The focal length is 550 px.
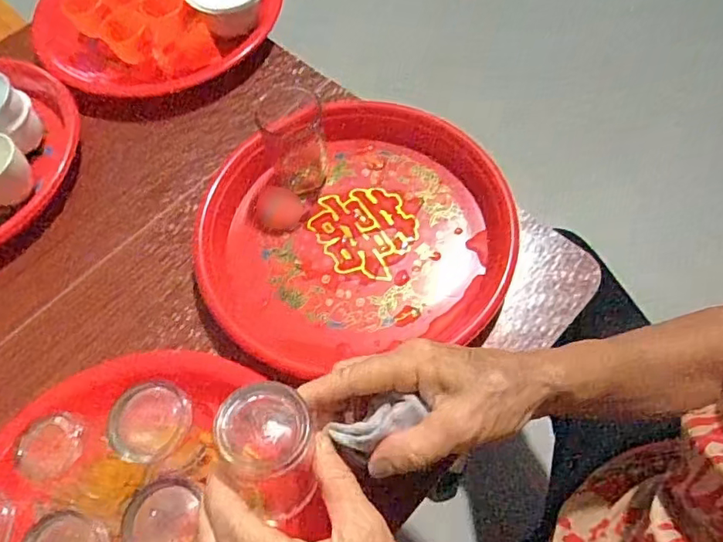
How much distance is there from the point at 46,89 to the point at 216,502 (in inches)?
18.70

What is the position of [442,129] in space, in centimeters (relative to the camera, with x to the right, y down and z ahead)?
(7.2, -12.6, 49.2)

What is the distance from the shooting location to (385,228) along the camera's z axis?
1.550 ft

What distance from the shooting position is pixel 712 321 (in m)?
0.37

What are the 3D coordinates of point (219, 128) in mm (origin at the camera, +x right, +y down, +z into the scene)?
(-138, -139, 538)

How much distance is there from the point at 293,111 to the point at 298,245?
135mm

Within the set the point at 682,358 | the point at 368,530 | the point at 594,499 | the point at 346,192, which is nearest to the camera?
the point at 368,530

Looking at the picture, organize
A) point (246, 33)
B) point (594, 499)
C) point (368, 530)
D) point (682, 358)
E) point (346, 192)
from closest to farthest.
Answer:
point (368, 530), point (682, 358), point (594, 499), point (346, 192), point (246, 33)

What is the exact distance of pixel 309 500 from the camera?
0.33 meters

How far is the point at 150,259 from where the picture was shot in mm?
478

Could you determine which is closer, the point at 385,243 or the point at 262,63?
the point at 385,243

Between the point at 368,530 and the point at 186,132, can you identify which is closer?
the point at 368,530

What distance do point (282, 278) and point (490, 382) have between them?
0.707 ft

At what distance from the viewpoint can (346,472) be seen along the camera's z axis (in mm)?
291

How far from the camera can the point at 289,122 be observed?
0.51 m

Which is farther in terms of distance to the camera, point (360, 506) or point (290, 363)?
point (290, 363)

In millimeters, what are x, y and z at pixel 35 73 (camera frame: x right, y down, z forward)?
(-326, -198, 552)

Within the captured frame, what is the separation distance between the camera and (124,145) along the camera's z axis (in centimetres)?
53.3

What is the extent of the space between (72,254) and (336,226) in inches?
9.08

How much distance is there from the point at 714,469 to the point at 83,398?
0.40m

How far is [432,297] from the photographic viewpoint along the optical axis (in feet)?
1.45

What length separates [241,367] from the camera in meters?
0.40

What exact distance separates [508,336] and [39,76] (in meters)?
0.52
